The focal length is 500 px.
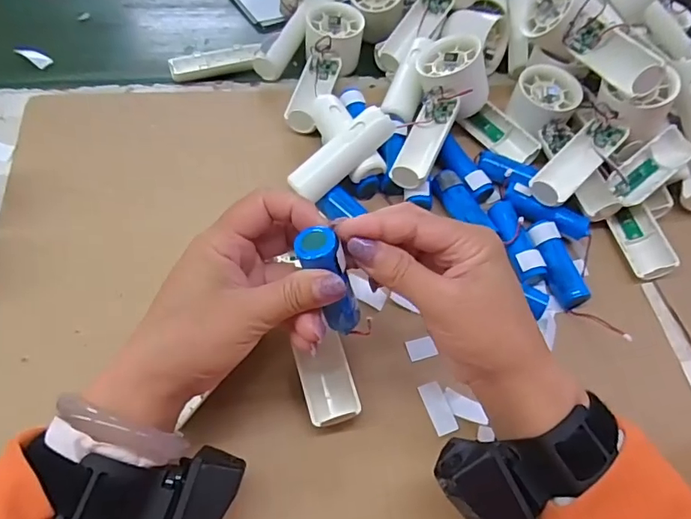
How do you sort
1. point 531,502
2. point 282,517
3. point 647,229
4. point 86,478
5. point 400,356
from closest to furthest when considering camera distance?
point 86,478
point 531,502
point 282,517
point 400,356
point 647,229

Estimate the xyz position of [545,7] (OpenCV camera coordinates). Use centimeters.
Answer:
(18.1, -22.7, 45.0)

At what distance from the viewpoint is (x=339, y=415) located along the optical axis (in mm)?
322

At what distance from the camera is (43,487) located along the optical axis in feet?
0.738

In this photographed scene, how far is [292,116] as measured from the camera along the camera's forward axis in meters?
0.452

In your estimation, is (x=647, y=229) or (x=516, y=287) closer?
(x=516, y=287)

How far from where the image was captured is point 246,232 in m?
0.262

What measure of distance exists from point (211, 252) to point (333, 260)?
6.2 centimetres

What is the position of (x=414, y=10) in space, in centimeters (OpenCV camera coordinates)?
(7.2, -25.8, 51.6)

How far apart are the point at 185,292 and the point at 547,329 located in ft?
0.875

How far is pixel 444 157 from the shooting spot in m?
0.443

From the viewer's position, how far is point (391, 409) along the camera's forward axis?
35.5 centimetres

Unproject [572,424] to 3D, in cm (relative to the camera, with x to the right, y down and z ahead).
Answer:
(11.5, 8.4, 25.4)

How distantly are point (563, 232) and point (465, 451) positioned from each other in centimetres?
23.2

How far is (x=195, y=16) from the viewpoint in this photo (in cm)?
55.9

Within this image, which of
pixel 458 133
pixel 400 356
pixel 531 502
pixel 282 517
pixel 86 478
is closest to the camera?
pixel 86 478

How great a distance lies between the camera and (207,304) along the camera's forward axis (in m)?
0.246

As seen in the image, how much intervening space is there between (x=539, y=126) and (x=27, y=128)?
45.6 centimetres

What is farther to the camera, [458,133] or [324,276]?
[458,133]

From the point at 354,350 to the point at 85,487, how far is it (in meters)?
0.188

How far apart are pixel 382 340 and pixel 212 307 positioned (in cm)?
15.6

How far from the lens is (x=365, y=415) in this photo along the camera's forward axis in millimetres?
353

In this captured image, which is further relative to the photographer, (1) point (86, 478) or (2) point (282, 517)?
(2) point (282, 517)
